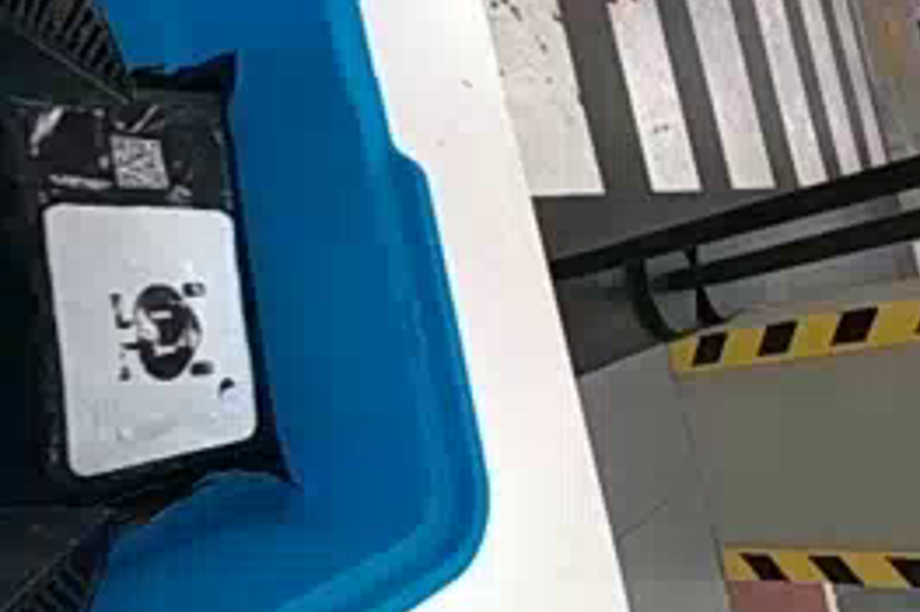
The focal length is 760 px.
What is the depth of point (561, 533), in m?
0.38
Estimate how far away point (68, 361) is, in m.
0.18
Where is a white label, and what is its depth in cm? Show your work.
Location: (148, 285)
Edge pixels: (140, 207), (165, 454)
Size in pixels = √((165 − 140)² + (454 − 207)²) = 248 px
True size ≈ 6.4 cm
Distance from the camera = focal length × true size / size in pixels = 760 × 6.4 / 248 = 19.6 cm
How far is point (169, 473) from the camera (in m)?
0.20
